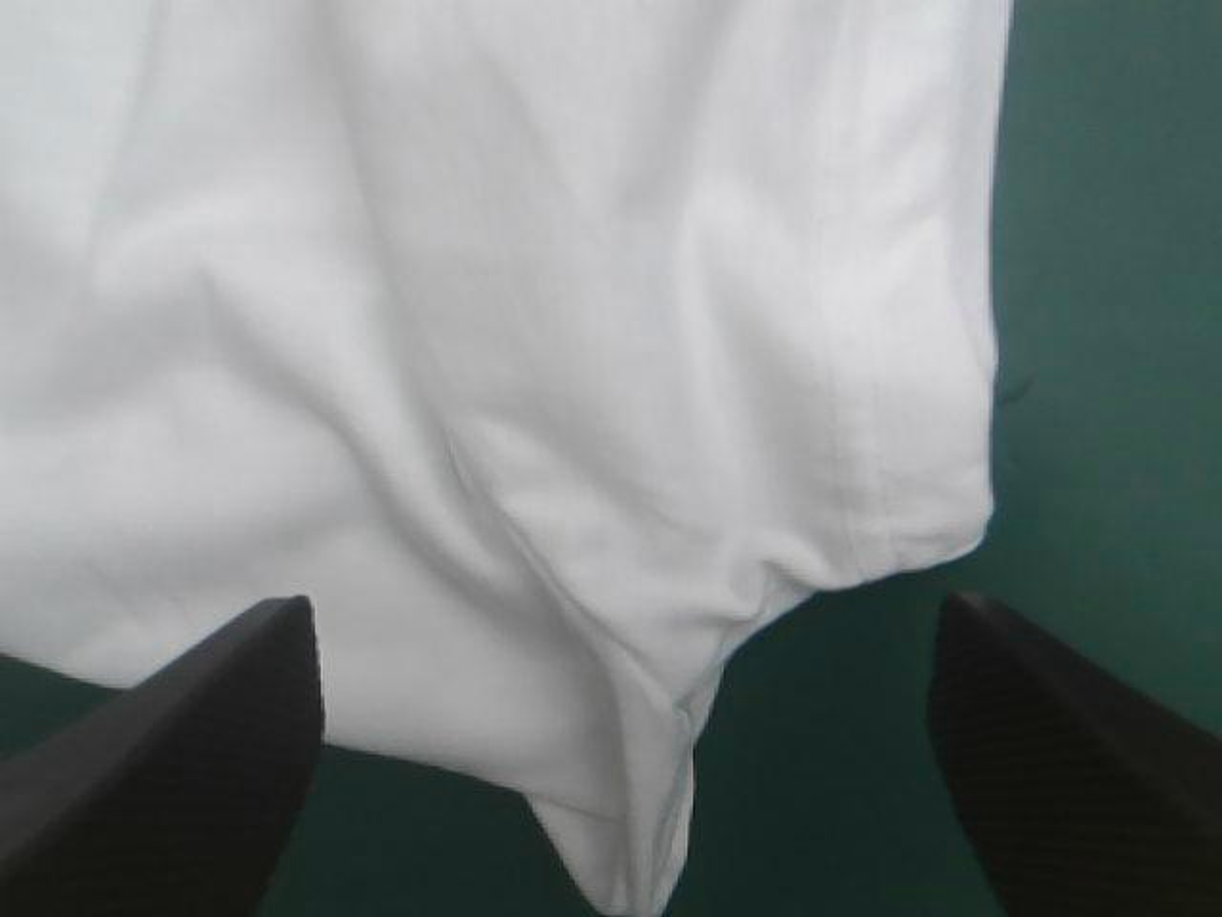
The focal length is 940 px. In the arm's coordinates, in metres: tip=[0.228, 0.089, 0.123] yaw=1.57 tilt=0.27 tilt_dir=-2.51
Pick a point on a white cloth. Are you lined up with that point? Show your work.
White cloth: at (545, 335)
Where the gripper would land: (652, 577)
Error right in the image ≈ -0.021 m
Error up in the image ≈ 0.039 m
Image right, in the arm's axes = (cos(yaw), sin(yaw)) = (cos(1.57), sin(1.57)) = (0.001, 1.000)
Image up, in the arm's axes = (-sin(yaw), cos(yaw)) = (-1.000, 0.001)
Move = error right × image right + error up × image up = -0.021 × (0.001, 1.000) + 0.039 × (-1.000, 0.001) = (-0.039, -0.021) m
New position = tip + move = (0.228, 0.089) + (-0.039, -0.021) = (0.189, 0.068) m
Length of the move = √((-0.039)² + (-0.021)²) = 0.044 m
Lined up (within 0.02 m)? 0.044 ≥ 0.02, so no
